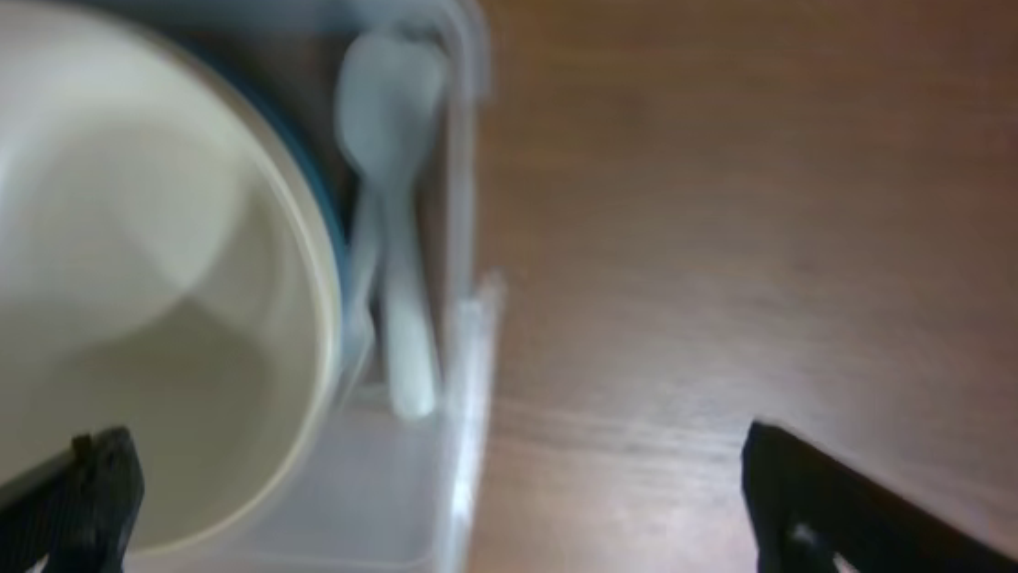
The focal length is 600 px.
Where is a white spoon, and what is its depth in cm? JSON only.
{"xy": [392, 79], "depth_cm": 21.9}
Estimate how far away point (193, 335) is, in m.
0.24
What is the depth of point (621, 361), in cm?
25.8
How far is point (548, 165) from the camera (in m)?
0.24
